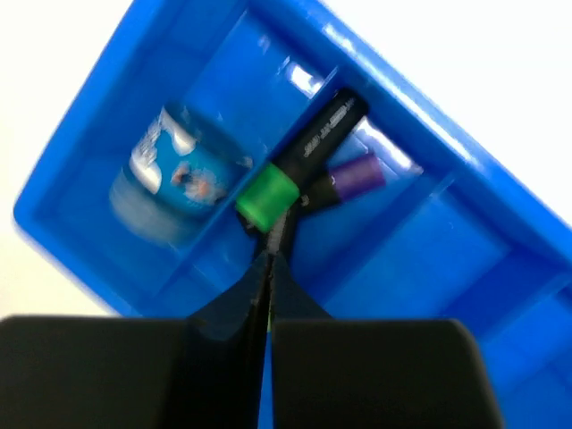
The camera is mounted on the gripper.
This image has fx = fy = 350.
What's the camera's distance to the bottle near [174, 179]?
20.0 cm.
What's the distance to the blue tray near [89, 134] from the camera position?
19.8 cm.
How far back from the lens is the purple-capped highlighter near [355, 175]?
23.0 cm.
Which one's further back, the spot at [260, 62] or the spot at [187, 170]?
The spot at [260, 62].
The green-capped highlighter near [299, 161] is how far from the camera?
22.0 cm.
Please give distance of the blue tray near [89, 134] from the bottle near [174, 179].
5.5 cm.
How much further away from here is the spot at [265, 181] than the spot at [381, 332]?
18.3 cm.
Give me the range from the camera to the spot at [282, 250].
24.3 cm.
